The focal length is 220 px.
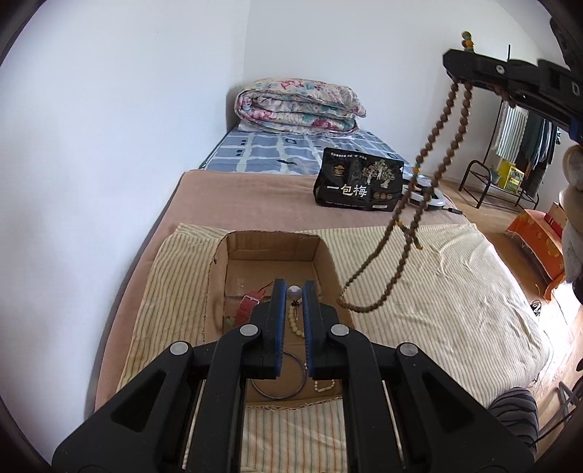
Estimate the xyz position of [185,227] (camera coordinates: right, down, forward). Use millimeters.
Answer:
(-225, -5, 437)

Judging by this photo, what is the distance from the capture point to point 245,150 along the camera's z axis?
0.916m

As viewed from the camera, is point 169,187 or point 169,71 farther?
point 169,187

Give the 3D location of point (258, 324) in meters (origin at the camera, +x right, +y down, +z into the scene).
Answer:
(-0.014, 0.038, 0.084)

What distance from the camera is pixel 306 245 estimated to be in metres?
0.383

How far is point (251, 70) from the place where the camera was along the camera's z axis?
1321 millimetres

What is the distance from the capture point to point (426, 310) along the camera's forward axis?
1.115 ft

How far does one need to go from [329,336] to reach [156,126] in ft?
1.762

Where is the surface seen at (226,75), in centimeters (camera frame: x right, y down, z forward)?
(-33.7, -78.8, 91.2)

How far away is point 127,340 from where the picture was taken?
9.25 inches

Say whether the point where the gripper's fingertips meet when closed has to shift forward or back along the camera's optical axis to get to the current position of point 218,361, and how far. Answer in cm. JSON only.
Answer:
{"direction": "back", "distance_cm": 7.0}

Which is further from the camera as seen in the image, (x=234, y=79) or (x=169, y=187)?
(x=234, y=79)

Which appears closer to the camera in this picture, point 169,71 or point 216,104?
point 169,71

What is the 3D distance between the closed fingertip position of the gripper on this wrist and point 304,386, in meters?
0.194

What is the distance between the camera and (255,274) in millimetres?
365

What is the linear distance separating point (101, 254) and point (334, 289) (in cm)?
37.4

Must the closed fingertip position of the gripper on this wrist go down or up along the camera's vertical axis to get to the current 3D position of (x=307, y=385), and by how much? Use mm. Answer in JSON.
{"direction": "down", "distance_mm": 163}

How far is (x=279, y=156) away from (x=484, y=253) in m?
0.807

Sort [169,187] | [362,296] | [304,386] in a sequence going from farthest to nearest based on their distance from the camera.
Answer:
[169,187], [362,296], [304,386]

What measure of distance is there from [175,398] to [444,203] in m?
0.842

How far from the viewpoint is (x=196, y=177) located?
23.92 inches

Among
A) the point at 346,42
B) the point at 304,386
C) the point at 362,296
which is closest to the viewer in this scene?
the point at 304,386

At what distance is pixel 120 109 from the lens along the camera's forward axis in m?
0.258

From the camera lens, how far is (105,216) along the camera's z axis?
0.894ft

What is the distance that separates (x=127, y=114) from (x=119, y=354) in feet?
1.311

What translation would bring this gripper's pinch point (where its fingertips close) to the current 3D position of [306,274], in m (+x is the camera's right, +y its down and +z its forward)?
(0.026, 0.043, 0.251)

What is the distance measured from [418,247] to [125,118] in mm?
676
